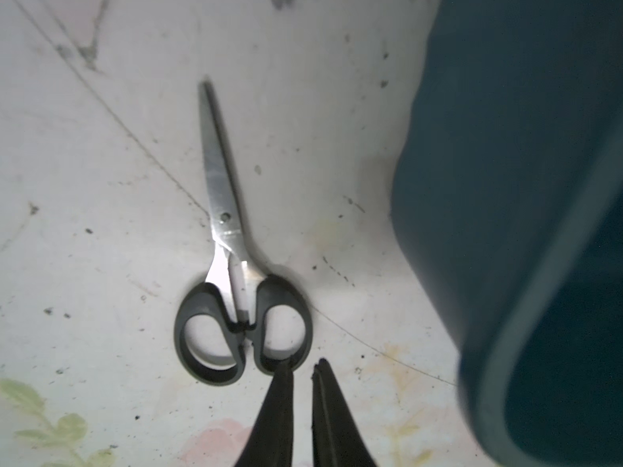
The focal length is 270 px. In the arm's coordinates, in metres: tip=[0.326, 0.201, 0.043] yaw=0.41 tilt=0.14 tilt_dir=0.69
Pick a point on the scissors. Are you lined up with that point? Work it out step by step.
Scissors: pixel (268, 290)
Going straight down, the gripper lands at: (293, 316)
Gap right in the image: about -0.010 m
Gap up in the image: about 0.016 m
Image right, in the arm's axes = (cos(yaw), sin(yaw)) = (cos(0.41), sin(0.41)) = (0.917, 0.399)
Image up, in the arm's axes = (-sin(yaw), cos(yaw)) = (-0.399, 0.917)
Move = gap right * image right + gap up * image up = -0.010 * (0.917, 0.399) + 0.016 * (-0.399, 0.917) = (-0.016, 0.011) m
New position = tip + move = (0.326, 0.201) + (-0.016, 0.011) = (0.310, 0.212) m
Distance to move = sqrt((-0.016)^2 + 0.011^2) = 0.019 m
Lined up (within 0.02 m)? 0.019 < 0.02, so yes
